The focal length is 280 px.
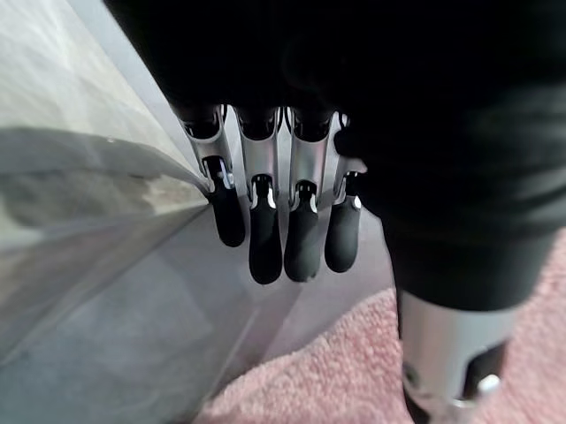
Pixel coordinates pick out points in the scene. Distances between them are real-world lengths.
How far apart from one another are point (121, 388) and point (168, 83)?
198 millimetres

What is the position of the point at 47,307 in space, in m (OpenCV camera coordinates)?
(-0.115, 0.038, 0.132)

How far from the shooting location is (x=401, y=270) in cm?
7.8

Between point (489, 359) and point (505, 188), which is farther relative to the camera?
point (489, 359)

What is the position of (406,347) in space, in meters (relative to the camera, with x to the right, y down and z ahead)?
(0.041, 0.041, 0.097)

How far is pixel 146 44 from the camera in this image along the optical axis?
0.205ft

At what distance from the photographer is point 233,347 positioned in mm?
181

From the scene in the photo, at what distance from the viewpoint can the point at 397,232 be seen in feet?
0.229

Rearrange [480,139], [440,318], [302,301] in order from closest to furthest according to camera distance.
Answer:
1. [480,139]
2. [440,318]
3. [302,301]

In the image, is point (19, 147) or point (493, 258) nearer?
point (493, 258)

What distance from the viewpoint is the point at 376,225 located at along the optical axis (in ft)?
0.534

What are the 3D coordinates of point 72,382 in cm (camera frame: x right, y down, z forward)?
(-14.3, 10.2, 18.4)

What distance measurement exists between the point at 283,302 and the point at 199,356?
0.216 ft

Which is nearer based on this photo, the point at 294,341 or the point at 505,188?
the point at 505,188

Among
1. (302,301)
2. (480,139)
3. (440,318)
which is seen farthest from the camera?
(302,301)

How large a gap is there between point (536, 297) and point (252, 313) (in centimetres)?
14.9

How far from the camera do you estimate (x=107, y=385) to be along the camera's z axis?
184 millimetres

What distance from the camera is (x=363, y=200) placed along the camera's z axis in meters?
0.076

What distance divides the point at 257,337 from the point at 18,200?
5.49 inches

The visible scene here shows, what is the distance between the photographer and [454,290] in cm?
6.9

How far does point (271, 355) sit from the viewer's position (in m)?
0.180
